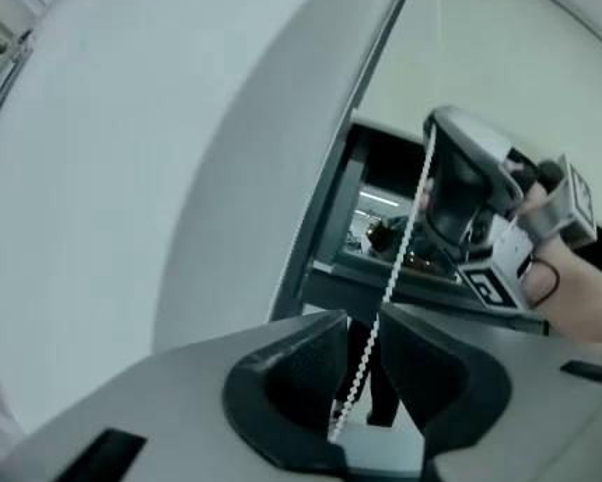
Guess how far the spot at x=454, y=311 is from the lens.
The depth is 32.2 centimeters.
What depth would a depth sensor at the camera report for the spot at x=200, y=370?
6.1 centimeters.
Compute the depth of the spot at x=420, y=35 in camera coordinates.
I'd estimate 26.5 centimeters.
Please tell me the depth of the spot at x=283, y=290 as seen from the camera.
I'd say 36.5 centimeters.
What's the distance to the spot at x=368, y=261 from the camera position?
I'd say 36.4 centimeters.
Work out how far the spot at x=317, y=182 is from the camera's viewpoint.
33.7 centimeters from the camera.
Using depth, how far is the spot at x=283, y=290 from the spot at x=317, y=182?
approx 18.8 centimeters
